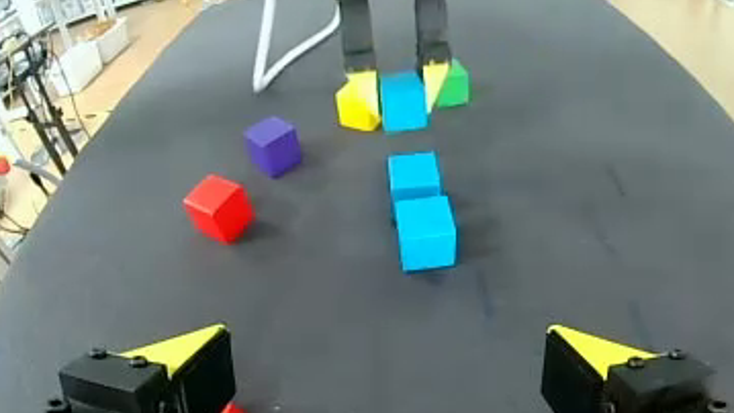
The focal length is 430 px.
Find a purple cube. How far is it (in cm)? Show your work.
Position in the image: (270, 144)
Edges: (261, 122), (286, 171)
Size in pixels = sqrt((286 - 261)^2 + (171 - 122)^2) = 55 px
Real size: about 4.2 cm
Depth = focal length * real size / size in pixels = 430 * 4.2 / 55 = 32.8 cm
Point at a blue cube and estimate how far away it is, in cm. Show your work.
Position in the image: (424, 221)
Edges: (422, 199), (431, 268)
Size in pixels = sqrt((431 - 422)^2 + (268 - 199)^2) = 70 px
Real size: about 3.9 cm
Depth = focal length * real size / size in pixels = 430 * 3.9 / 70 = 24.0 cm
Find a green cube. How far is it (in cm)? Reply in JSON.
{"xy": [456, 93], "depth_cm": 36.5}
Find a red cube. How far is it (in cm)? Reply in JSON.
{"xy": [219, 211], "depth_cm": 25.2}
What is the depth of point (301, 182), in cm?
30.9
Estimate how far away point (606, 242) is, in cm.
24.8
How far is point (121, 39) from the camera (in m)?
2.744
